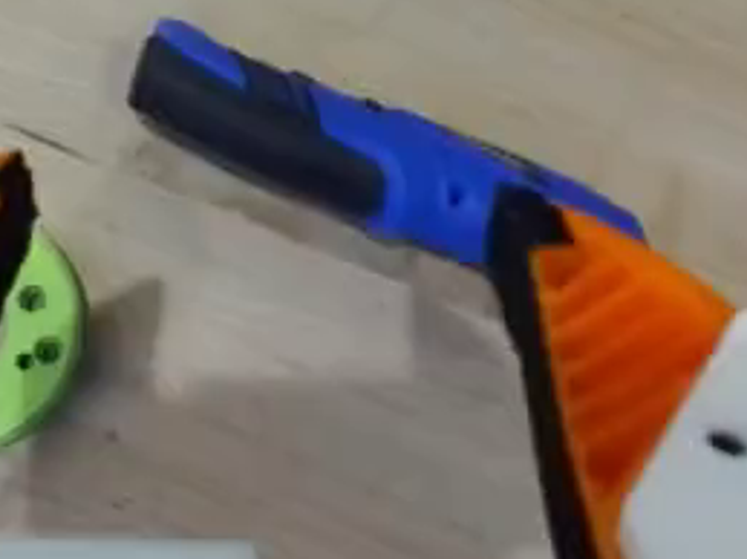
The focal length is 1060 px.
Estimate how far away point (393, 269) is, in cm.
40.9
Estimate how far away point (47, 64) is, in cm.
41.8
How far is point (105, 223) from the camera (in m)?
0.403
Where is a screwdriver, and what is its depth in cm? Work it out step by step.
Location: (373, 159)
Edges: (358, 227), (407, 110)
Size in the image = sqrt((407 - 358)^2 + (227 - 110)^2) = 127 px
Real size: about 4.7 cm
Distance = focal length * real size / size in the image = 1060 * 4.7 / 127 = 39.2 cm
